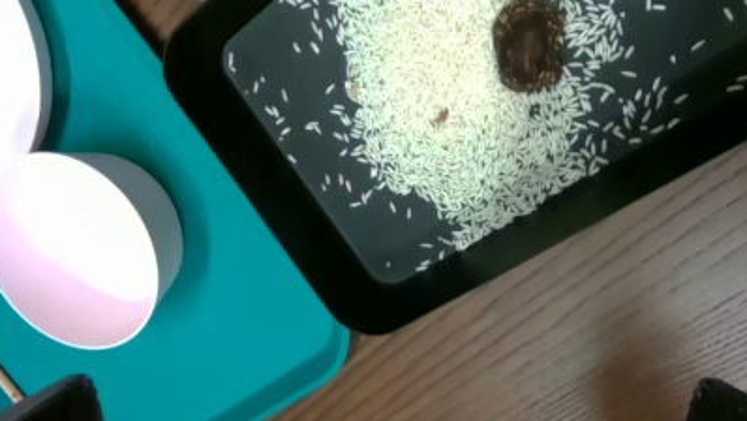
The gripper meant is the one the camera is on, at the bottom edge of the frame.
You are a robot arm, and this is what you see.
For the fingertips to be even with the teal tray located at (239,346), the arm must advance 0.242 m.
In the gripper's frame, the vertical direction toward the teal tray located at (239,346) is down.
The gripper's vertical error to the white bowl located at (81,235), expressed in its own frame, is 0.118 m down.
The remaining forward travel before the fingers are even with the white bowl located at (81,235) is 0.266 m.
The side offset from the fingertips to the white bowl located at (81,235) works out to 0.199 m left.
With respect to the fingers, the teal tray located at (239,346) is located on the left.
